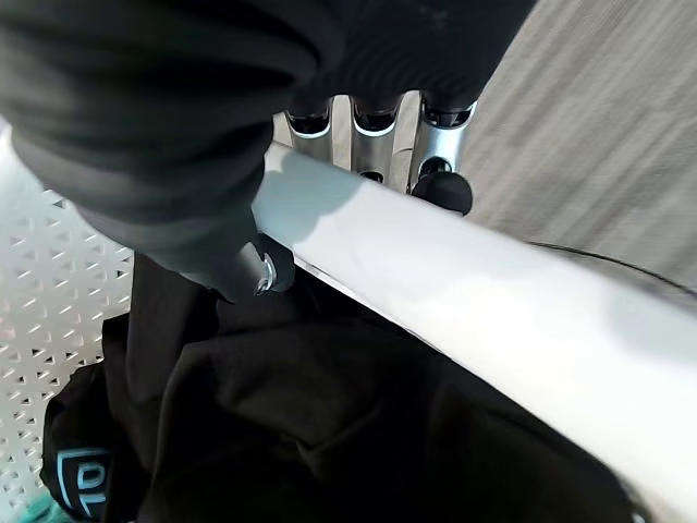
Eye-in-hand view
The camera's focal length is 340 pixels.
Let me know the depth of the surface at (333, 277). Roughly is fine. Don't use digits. ten centimetres
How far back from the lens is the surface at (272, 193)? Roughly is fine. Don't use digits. ten centimetres
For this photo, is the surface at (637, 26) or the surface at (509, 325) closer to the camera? the surface at (509, 325)
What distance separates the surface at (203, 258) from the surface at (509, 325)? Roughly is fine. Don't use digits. seven centimetres
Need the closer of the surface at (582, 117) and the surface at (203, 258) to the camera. the surface at (203, 258)
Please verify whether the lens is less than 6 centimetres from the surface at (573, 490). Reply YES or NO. NO
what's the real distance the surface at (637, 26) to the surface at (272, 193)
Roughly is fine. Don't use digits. ninety-nine centimetres
